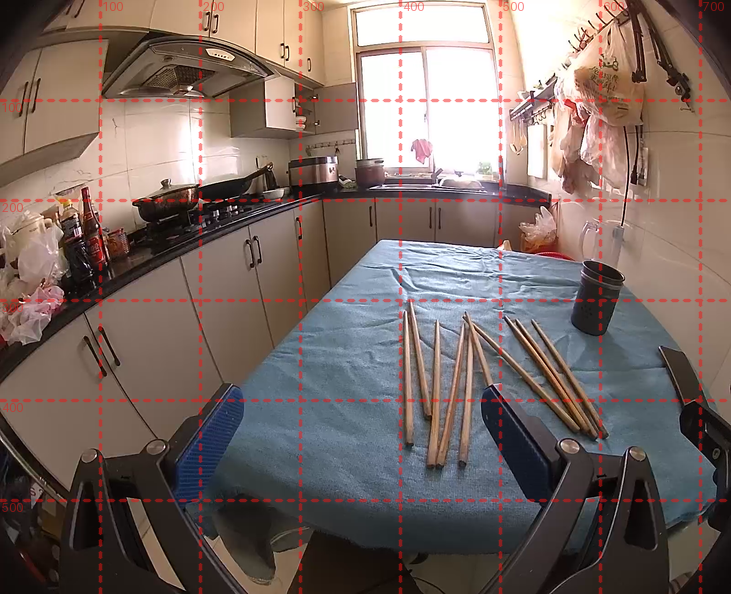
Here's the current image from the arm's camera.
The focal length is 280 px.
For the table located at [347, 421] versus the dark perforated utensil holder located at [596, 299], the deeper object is the dark perforated utensil holder.
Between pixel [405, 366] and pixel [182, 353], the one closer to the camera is pixel [405, 366].
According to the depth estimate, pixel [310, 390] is 286 mm from the camera.
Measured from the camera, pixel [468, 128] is 1733 mm away.
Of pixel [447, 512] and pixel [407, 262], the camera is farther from pixel [407, 262].
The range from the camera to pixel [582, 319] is 346 mm.
